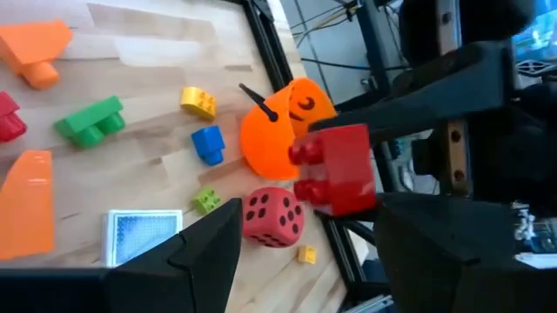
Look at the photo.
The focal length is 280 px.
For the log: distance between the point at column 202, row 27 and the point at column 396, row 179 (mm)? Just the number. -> 816
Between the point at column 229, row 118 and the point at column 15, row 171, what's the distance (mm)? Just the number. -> 315
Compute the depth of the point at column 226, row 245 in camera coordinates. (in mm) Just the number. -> 83
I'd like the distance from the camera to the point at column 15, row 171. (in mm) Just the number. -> 248
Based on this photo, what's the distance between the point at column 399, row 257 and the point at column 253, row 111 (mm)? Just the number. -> 435
